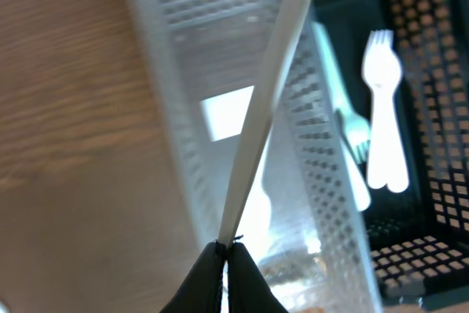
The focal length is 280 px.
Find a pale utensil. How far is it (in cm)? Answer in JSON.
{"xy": [382, 70], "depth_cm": 28.8}
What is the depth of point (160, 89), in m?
0.300
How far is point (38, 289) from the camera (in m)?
0.312
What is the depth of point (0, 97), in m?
0.296
